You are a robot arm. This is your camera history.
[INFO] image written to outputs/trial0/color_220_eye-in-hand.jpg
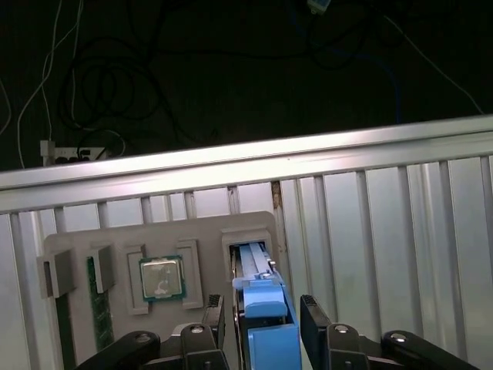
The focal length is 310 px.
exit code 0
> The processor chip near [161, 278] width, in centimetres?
That'd be about 3.5 cm.
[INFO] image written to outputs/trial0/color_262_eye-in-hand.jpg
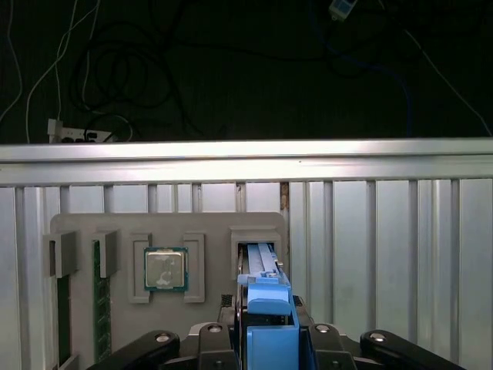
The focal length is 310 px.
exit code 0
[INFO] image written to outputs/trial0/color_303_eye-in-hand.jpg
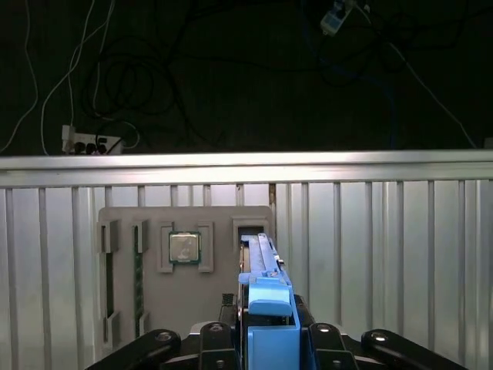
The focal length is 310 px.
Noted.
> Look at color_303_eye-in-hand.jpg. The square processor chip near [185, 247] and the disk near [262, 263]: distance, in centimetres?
I get 19.1 cm.
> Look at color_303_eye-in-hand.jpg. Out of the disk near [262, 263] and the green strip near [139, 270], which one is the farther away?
Farther: the green strip
